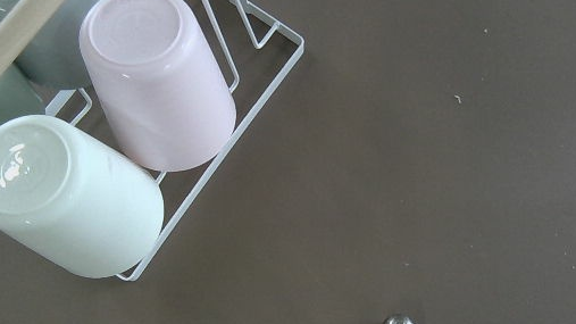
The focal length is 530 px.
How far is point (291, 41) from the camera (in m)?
0.43
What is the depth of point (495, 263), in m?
0.40
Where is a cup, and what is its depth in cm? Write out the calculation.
Pixel: (161, 88)
Opposite edges: (101, 103), (211, 54)
Apparent size = √((211 − 101)² + (103 − 54)²) = 120 px
Physical size ≈ 6.2 cm
Depth = focal length × physical size / apparent size = 530 × 6.2 / 120 = 27.4 cm
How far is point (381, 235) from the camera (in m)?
0.41
